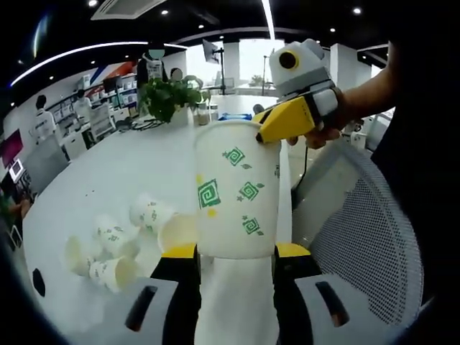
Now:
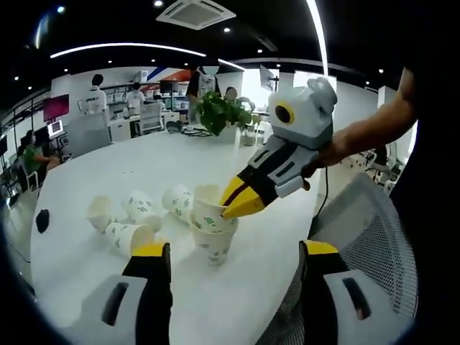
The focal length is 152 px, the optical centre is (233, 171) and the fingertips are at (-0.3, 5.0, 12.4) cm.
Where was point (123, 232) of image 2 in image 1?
[105, 274]
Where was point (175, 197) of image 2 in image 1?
[140, 212]
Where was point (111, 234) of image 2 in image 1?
[96, 279]
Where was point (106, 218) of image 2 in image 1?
[84, 263]
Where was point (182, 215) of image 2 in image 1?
[154, 230]
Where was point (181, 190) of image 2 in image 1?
[145, 200]
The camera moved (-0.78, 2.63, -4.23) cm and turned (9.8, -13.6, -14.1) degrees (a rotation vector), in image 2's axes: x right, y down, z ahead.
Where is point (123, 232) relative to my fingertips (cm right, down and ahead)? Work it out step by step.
Match in image 1: (105, 274)
Lens distortion: too large to triangulate
Depth by eye ≈ 18.5 cm
Right of the camera ≈ -18.1 cm
Down from the camera ≈ 9.9 cm
Offset = (right, down, depth) - fingertips = (-18.1, 9.9, 18.5) - (-0.3, 5.0, 12.4) = (-17.8, 4.9, 6.1) cm
Between the fingers? no
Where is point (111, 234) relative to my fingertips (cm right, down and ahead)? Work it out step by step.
Match in image 1: (96, 279)
Lens distortion: too large to triangulate
Depth by eye ≈ 18.4 cm
Right of the camera ≈ -21.5 cm
Down from the camera ≈ 11.0 cm
Offset = (right, down, depth) - fingertips = (-21.5, 11.0, 18.4) - (-0.3, 5.0, 12.4) = (-21.2, 6.0, 6.0) cm
Between the fingers? no
